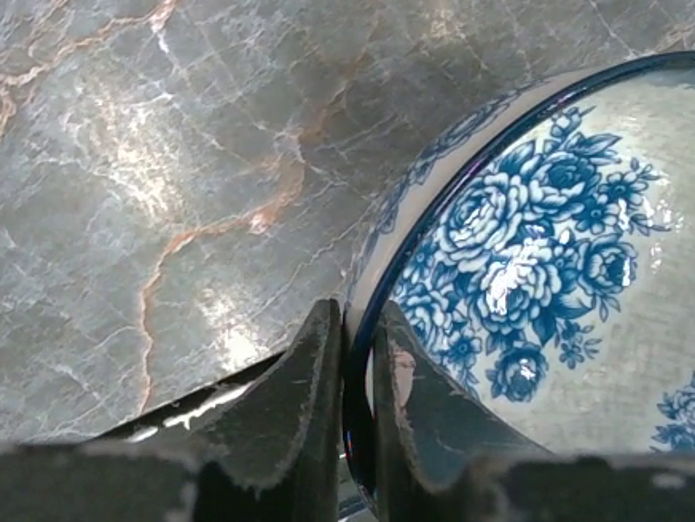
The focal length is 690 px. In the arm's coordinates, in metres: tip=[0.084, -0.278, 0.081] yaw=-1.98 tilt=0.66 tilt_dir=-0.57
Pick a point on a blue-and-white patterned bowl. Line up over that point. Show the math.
Blue-and-white patterned bowl: pixel (620, 246)
Going straight down, the gripper lands at: (329, 238)
Error right in the picture ≈ 0.073 m
Error up in the picture ≈ 0.008 m
Picture right, in the arm's axes = (cos(yaw), sin(yaw)) = (cos(-1.98), sin(-1.98)) = (-0.398, -0.917)
Picture up, in the arm's axes = (-sin(yaw), cos(yaw)) = (0.917, -0.398)
Move = error right × picture right + error up × picture up = 0.073 × (-0.398, -0.917) + 0.008 × (0.917, -0.398) = (-0.022, -0.070) m
Goal = tip + move = (0.084, -0.278) + (-0.022, -0.070) = (0.062, -0.348) m
Distance to move = √((-0.022)² + (-0.070)²) = 0.073 m
Lined up to begin with (within 0.02 m)? 0.073 ≥ 0.02, so no
